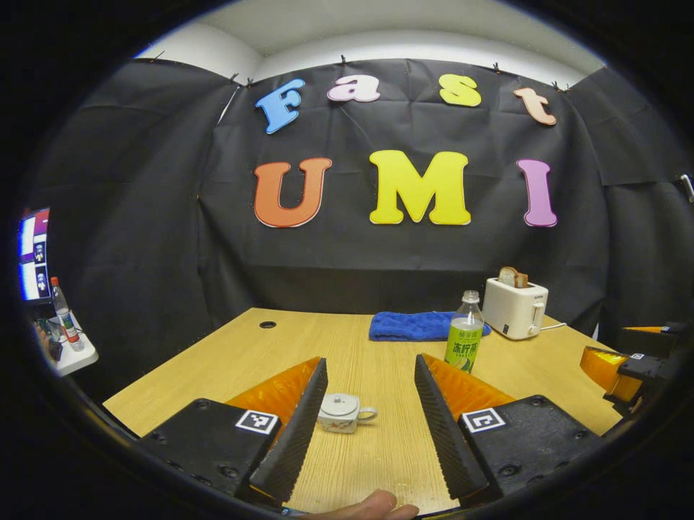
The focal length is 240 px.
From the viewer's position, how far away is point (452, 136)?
0.669 meters

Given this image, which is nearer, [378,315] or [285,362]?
[285,362]

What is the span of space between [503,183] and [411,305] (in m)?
0.592

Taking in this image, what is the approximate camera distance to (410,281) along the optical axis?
710 mm

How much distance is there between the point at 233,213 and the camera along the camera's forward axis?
2.682 ft

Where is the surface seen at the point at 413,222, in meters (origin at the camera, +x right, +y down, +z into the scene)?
(0.210, -0.137, 0.709)

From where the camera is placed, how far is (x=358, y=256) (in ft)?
2.427

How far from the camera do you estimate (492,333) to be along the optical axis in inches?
20.38

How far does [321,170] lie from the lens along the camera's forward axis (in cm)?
77.9

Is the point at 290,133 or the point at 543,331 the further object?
the point at 290,133

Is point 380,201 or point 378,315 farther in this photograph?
point 380,201

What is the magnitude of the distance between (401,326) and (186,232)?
879 mm

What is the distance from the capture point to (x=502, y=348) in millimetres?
429

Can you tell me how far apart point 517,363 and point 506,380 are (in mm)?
79

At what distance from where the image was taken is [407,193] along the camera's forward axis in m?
0.709

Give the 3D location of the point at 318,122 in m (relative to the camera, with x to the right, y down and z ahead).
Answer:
(-0.128, -0.626, 0.768)

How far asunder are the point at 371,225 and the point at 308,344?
454 mm

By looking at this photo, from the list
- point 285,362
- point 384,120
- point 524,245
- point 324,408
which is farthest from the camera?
point 384,120

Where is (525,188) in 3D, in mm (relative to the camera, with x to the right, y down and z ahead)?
(634, -305, 611)

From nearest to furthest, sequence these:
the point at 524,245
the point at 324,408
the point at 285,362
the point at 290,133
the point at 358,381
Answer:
1. the point at 324,408
2. the point at 358,381
3. the point at 285,362
4. the point at 524,245
5. the point at 290,133

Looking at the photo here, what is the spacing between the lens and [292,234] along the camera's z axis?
785 mm

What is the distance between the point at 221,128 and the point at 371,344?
119.9 centimetres

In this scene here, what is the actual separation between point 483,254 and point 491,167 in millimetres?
362
